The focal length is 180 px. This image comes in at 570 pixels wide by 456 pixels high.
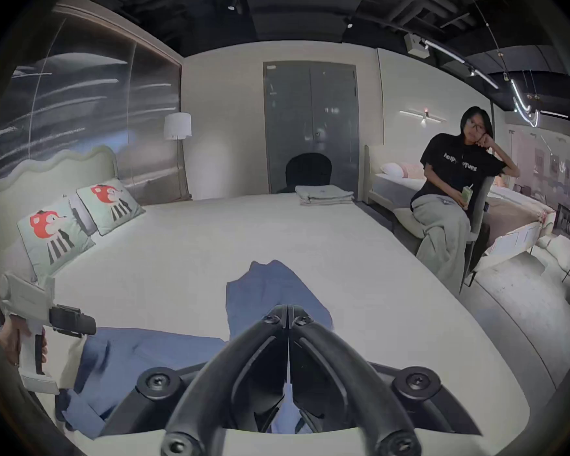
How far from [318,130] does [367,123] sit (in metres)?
0.842

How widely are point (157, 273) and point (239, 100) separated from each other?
2809 mm

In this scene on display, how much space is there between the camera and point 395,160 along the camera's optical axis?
7.915 ft

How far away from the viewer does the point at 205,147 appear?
8.438ft

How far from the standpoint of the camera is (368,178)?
260.6cm

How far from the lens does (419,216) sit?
0.824 meters

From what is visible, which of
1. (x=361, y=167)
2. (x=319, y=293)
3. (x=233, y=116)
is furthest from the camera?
(x=361, y=167)

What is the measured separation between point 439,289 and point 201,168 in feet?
10.241

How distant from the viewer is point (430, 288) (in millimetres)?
333

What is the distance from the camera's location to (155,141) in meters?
1.870

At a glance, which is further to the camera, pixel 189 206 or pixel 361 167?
pixel 361 167

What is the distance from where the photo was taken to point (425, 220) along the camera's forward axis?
753 mm

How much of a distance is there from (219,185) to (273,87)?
69.29 inches

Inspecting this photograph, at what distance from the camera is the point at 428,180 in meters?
0.921

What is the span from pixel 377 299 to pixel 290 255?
26.3cm

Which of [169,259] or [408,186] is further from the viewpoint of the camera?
[408,186]

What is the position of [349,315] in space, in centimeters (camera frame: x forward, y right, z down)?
(30.8, 12.0, 16.4)

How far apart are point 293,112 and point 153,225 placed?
247.9 cm

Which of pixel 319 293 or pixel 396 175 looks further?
pixel 396 175

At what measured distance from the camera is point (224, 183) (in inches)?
110.22

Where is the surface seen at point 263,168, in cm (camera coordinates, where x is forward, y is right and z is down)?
(274.1, -33.0, -90.9)

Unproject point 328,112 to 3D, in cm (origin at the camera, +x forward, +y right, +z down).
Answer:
(241.4, 65.0, -175.8)

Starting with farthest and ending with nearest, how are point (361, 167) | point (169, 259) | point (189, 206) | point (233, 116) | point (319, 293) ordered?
point (361, 167) > point (233, 116) > point (189, 206) > point (169, 259) > point (319, 293)
